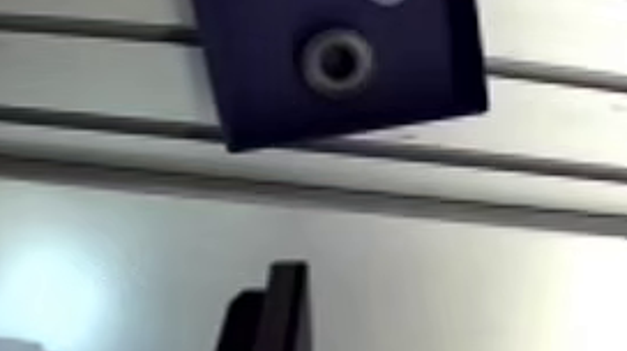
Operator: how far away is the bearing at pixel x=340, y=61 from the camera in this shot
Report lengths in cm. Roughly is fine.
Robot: About 42 centimeters from the camera.
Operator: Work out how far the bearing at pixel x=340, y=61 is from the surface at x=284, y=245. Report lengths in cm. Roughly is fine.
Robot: About 10 centimeters apart.
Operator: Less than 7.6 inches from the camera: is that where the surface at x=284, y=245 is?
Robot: no
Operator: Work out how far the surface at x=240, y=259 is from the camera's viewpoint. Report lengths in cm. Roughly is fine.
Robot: It's roughly 47 centimeters from the lens.
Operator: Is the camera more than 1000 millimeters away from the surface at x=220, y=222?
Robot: no
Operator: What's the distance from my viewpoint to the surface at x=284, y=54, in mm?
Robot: 424 millimeters or so.
